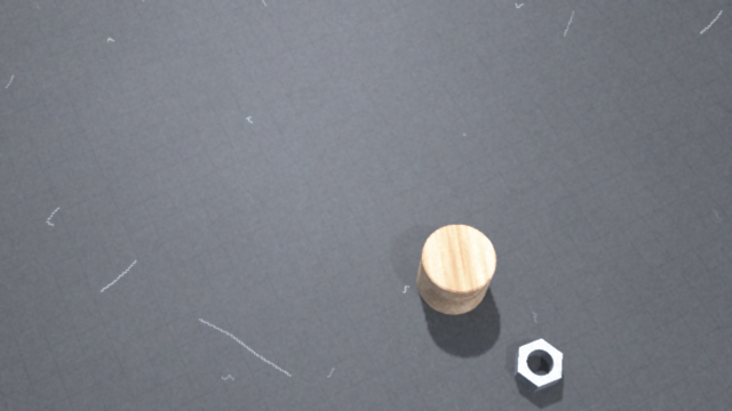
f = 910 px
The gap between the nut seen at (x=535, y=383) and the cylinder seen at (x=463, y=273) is 2.9 centimeters.
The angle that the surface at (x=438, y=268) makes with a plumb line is 90 degrees.
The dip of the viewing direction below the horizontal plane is 64 degrees.
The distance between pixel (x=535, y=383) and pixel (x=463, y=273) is 5.8 centimeters.
